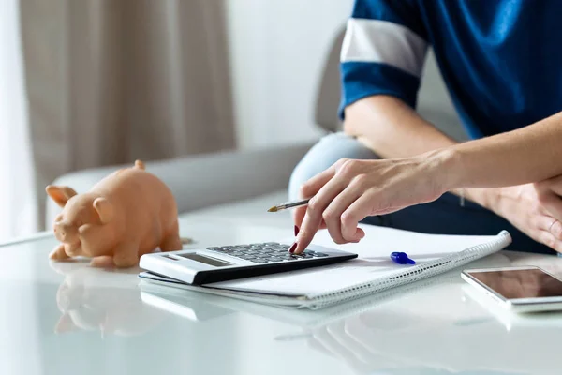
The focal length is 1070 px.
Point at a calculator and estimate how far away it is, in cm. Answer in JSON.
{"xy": [236, 261], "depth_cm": 94.3}
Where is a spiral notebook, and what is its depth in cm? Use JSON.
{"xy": [355, 270], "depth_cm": 95.5}
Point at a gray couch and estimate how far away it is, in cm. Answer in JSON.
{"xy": [265, 161], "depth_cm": 182.4}
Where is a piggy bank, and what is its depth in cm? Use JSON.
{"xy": [116, 218], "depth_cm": 100.9}
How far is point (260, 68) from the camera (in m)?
2.419
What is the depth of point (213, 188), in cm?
160.1
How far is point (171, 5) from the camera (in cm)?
210.5
